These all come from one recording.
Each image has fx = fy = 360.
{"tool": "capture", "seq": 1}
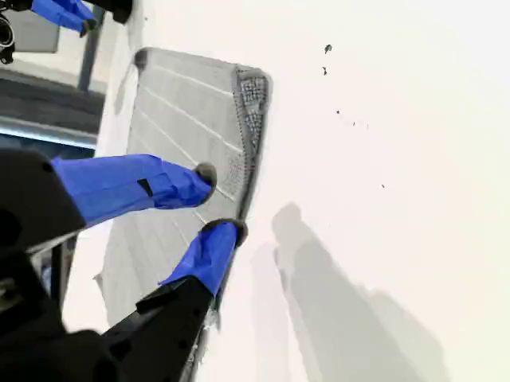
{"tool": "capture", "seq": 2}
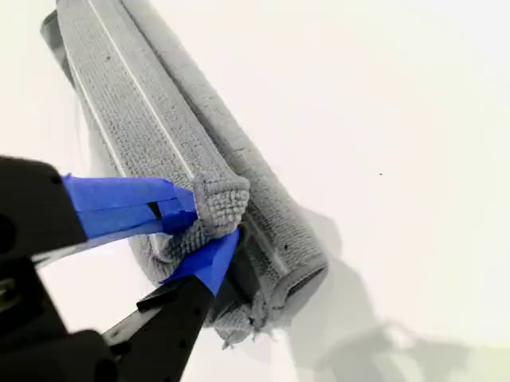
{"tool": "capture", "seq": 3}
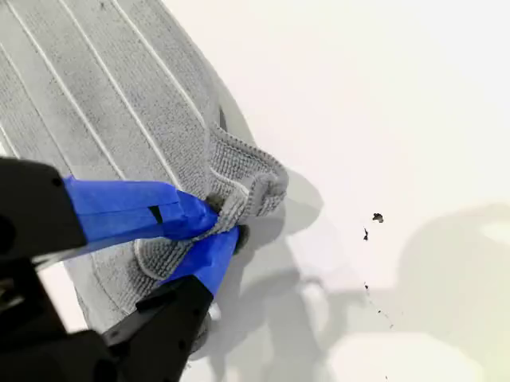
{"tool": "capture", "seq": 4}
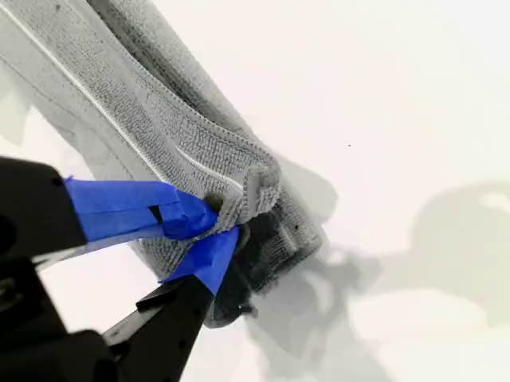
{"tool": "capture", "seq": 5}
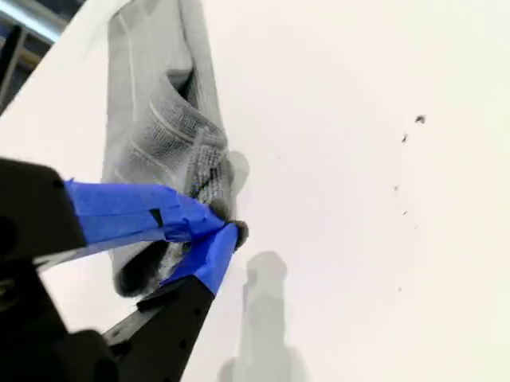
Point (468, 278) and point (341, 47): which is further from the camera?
point (341, 47)

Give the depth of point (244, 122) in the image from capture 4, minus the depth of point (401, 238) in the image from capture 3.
1.9 in

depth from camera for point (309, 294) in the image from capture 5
5.3 in

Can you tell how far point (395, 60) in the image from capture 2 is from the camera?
5.3 in

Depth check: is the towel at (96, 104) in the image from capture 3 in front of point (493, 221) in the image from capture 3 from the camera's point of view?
no

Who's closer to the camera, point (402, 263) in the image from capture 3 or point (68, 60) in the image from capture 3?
point (402, 263) in the image from capture 3

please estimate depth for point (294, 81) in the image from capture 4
6.4 in

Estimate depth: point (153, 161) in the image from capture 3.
6.3 in

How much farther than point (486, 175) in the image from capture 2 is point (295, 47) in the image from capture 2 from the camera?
1.7 in

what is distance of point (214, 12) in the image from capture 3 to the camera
6.2 in

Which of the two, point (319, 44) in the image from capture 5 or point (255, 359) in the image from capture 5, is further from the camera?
point (319, 44) in the image from capture 5

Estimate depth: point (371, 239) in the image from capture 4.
6.5 in

